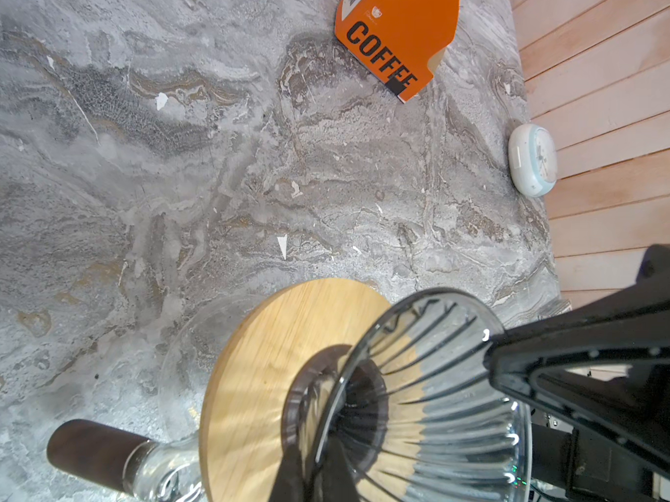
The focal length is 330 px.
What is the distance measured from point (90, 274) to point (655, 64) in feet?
2.56

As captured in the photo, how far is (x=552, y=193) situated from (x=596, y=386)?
2.058 feet

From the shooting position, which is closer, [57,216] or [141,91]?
[57,216]

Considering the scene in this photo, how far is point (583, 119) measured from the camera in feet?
2.05

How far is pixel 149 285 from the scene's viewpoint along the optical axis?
0.21 m

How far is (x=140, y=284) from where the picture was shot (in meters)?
0.21

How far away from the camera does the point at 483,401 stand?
0.482 feet

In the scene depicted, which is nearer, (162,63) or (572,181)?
(162,63)

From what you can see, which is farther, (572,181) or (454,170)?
(572,181)

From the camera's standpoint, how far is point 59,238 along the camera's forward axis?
18.5cm

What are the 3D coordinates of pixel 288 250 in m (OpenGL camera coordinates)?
(-0.042, -0.001, -0.283)

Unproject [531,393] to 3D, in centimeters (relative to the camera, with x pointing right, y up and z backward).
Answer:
(7.8, -5.4, -13.4)

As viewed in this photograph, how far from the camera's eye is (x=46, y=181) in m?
0.19

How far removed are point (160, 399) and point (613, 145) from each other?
74.5cm

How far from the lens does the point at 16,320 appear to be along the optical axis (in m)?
0.17

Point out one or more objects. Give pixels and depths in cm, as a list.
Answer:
- orange COFFEE stand [401, 31]: 32.9 cm
- cone [437, 428]: 14.7 cm

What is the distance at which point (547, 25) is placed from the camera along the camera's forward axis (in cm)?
64.5

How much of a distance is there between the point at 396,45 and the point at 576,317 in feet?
0.99
